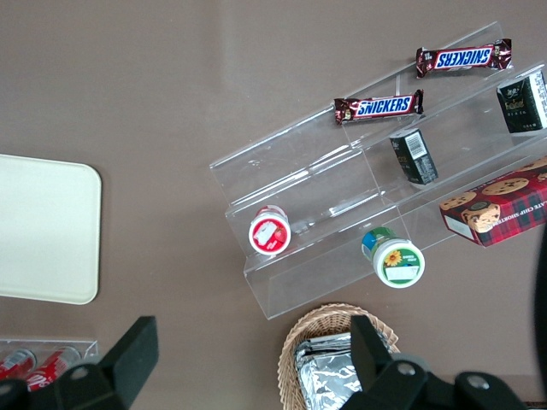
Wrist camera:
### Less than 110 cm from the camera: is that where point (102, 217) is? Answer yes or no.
Yes

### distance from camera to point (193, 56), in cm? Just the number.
54.7

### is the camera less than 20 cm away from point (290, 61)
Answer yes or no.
No

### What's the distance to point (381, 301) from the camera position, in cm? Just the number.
61.3

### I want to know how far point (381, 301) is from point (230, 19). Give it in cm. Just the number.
54.2

